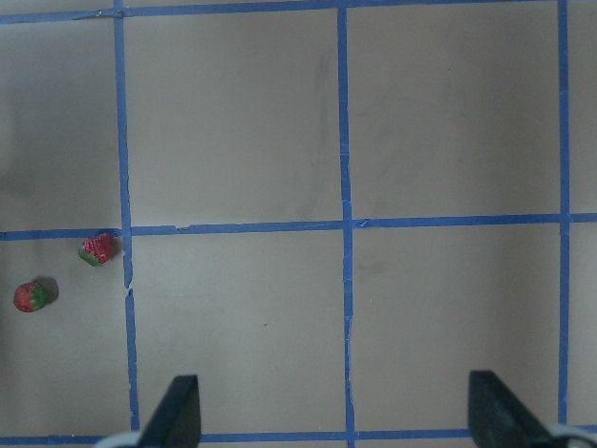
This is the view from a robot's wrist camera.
Tell me if the surface at (x=376, y=89) is nearer to the camera than 28 centimetres. Return JSON.
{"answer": false}
Distance of the surface at (x=50, y=236) relative to the surface at (x=111, y=343)? (in cm) Return JSON.
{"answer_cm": 13.7}
What's the distance to the surface at (x=297, y=253) from the camera position? (in cm) Return JSON.
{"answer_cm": 48.8}
How far is the surface at (x=111, y=343) from me, looking through this camera? (in cm) Return JSON.
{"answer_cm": 49.5}
Length of the straight line joining the surface at (x=297, y=253) and the surface at (x=196, y=258)? (in cm) Return JSON.
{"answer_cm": 11.2}
